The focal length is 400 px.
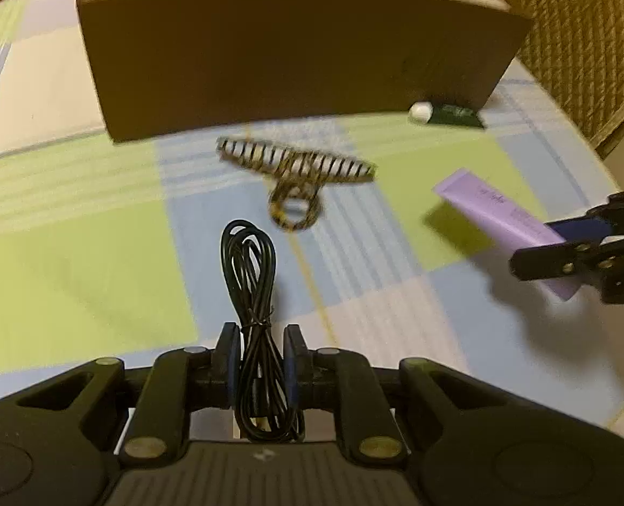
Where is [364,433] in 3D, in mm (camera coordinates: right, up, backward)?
(10, -33, -68)

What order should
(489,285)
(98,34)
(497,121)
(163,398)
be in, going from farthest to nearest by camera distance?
(497,121) → (489,285) → (98,34) → (163,398)

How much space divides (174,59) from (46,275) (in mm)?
154

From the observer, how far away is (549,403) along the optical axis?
0.228 m

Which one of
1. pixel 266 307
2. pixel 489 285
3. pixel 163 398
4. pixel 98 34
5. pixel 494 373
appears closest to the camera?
pixel 163 398

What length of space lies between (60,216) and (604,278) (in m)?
0.311

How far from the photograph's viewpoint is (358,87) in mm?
286

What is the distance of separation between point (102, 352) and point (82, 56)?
277 mm

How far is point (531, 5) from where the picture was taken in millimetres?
703

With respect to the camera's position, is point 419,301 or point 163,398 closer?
point 163,398

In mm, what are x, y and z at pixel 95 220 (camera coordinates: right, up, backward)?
(-137, 20, -227)

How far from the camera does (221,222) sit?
245 millimetres

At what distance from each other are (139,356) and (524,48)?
99.5cm

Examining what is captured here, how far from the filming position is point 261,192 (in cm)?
26.2

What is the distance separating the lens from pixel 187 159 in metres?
0.263

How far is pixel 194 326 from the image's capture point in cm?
21.1

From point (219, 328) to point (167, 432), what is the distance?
5.94 inches

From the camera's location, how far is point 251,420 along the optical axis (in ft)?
0.441

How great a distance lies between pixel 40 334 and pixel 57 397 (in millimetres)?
147

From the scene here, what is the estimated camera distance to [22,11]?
12.51 inches

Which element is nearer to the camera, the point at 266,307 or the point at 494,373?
the point at 266,307

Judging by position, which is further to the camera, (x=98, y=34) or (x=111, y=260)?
(x=111, y=260)

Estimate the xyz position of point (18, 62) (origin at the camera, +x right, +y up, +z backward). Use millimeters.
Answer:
(-280, 186, -278)
